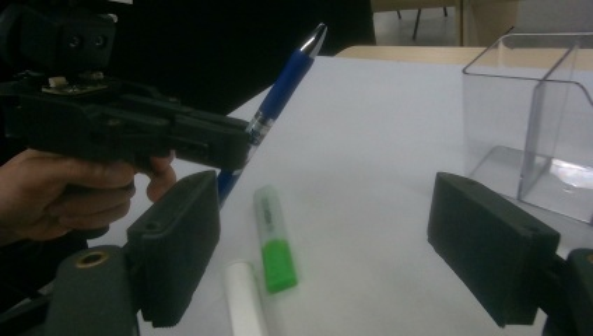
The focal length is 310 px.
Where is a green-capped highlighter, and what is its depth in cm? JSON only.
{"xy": [279, 266], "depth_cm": 24.0}
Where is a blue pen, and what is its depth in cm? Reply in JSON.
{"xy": [297, 66], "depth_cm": 15.5}
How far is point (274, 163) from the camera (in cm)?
37.5
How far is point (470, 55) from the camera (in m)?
0.462
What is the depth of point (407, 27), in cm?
237.5
